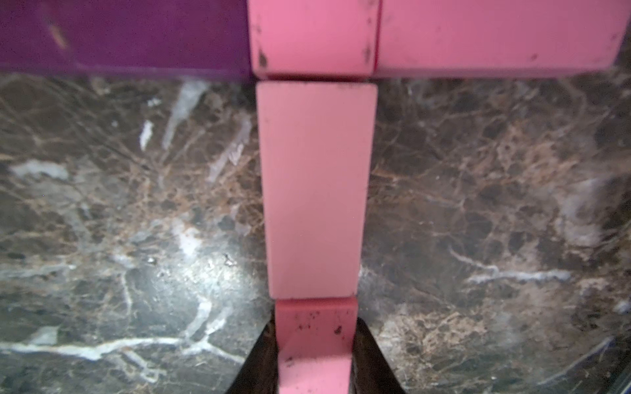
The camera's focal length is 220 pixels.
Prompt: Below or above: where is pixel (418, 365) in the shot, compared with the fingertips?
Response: below

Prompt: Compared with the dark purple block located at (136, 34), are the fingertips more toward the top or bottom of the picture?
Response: bottom

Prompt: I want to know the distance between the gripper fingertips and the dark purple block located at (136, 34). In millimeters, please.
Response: 105

